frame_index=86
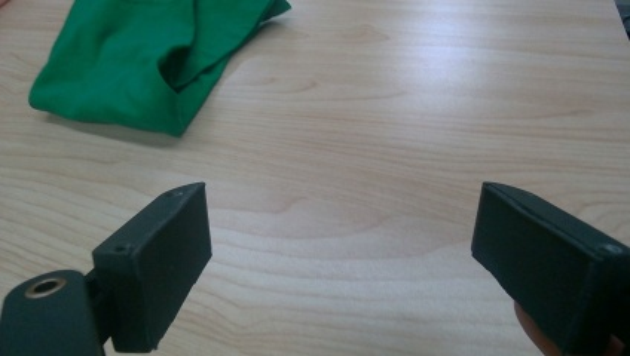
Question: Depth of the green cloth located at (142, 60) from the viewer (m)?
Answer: about 0.232 meters

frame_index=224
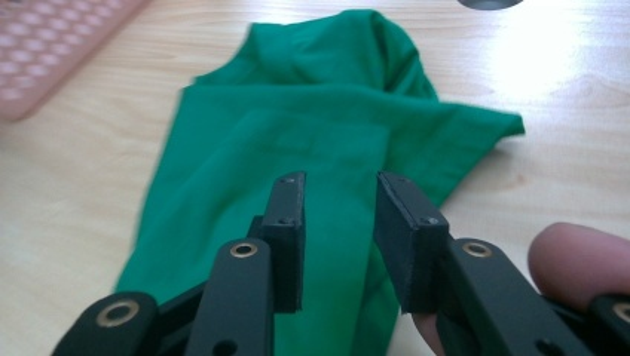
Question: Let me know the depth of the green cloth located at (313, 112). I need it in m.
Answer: about 0.172 meters

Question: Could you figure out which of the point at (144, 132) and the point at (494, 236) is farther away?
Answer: the point at (144, 132)

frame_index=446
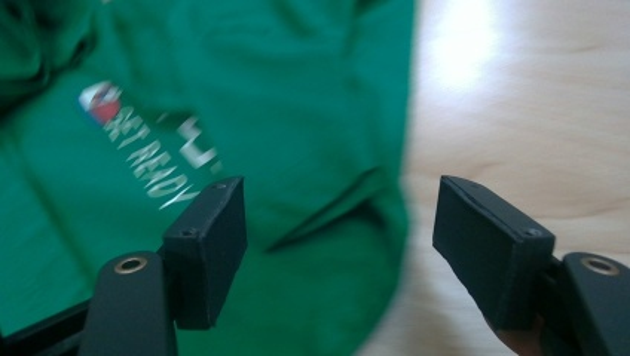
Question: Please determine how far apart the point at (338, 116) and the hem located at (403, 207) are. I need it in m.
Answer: about 0.045 meters

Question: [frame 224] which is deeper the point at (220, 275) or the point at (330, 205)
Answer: the point at (330, 205)

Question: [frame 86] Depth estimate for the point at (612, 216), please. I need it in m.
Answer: about 0.165 meters

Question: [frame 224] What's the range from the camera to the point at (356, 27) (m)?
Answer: about 0.177 meters

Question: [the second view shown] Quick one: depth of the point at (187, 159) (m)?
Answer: about 0.186 meters

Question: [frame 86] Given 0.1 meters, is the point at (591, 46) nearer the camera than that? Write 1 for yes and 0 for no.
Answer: 0

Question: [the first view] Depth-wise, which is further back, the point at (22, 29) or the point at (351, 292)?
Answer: the point at (22, 29)

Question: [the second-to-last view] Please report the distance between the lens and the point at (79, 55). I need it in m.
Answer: about 0.318 meters

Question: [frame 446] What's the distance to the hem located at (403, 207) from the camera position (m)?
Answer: about 0.119 meters

